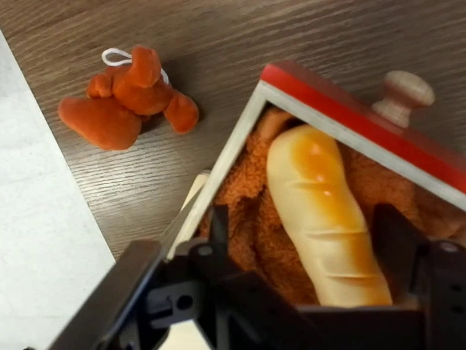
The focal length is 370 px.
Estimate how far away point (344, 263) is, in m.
0.146
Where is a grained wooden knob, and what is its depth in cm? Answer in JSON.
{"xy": [405, 94], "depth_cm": 15.6}
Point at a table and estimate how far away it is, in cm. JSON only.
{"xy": [374, 30], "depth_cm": 19.9}
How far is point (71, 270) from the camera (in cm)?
139.0
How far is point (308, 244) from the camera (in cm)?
15.1
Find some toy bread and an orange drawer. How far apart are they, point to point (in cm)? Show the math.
Toy bread: pixel (324, 204), depth ≈ 14.5 cm
Orange drawer: pixel (374, 147), depth ≈ 13.3 cm
Difference in the image plane ≈ 2.6 cm
Depth difference = 14.5 - 13.3 = 1.2 cm
Distance = √(difference in the image plane² + depth difference²) = √(2.6² + 1.2²) = 2.9 cm
